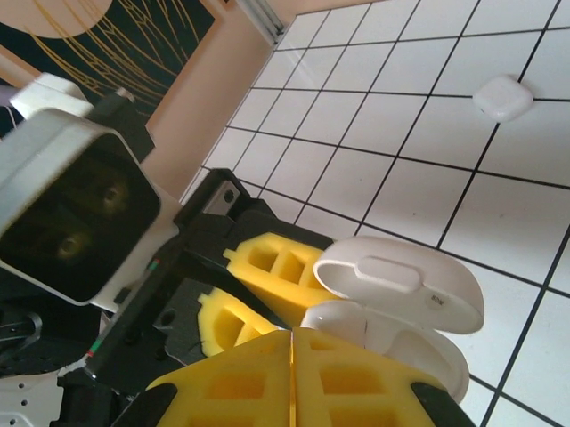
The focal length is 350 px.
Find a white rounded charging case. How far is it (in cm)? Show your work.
Location: (406, 291)
Edge pixels: (316, 263), (462, 333)
Apparent size = √((462 - 316)² + (333 - 263)²) = 162 px
Actual size ≈ 4.3 cm
Depth = focal length · actual size / apparent size = 350 · 4.3 / 162 = 9.3 cm
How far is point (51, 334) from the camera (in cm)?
20.1
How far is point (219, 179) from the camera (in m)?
0.160
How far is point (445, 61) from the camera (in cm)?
48.2
